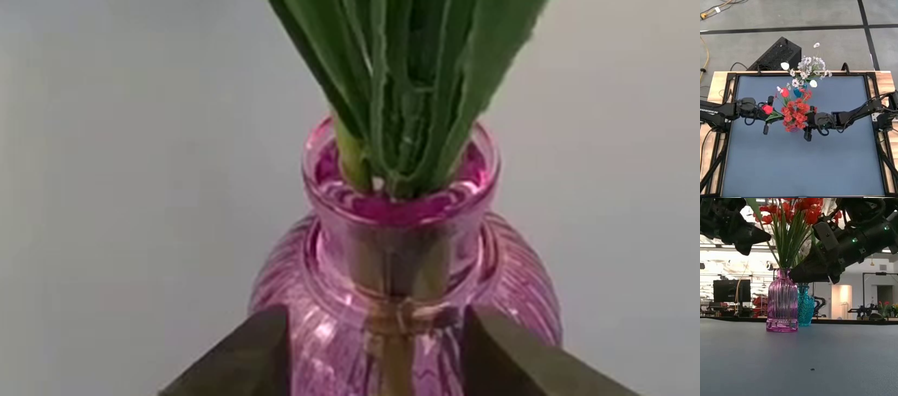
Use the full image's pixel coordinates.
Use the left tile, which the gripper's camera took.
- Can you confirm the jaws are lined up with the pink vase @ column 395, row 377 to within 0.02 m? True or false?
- true
